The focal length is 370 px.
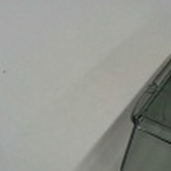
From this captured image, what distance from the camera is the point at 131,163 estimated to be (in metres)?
0.174

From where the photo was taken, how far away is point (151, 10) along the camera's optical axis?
1.202 feet

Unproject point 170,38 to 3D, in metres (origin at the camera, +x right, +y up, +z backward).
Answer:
(0.077, 0.042, -0.330)

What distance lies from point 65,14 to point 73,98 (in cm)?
11.1

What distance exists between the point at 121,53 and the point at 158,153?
144 mm

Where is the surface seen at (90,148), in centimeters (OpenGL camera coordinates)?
(0.3, -3.6, -20.7)

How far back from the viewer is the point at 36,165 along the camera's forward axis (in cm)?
19.2

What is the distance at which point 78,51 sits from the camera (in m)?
0.285

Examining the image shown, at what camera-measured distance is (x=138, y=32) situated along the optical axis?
1.070 ft

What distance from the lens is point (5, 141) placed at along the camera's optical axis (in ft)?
0.664

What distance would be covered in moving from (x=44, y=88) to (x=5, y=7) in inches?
4.19

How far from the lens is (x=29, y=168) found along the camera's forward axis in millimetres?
190

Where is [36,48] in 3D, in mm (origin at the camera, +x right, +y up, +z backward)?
(-34, 26, -279)

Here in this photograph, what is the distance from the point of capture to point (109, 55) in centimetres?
28.9

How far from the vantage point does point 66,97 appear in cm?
24.0
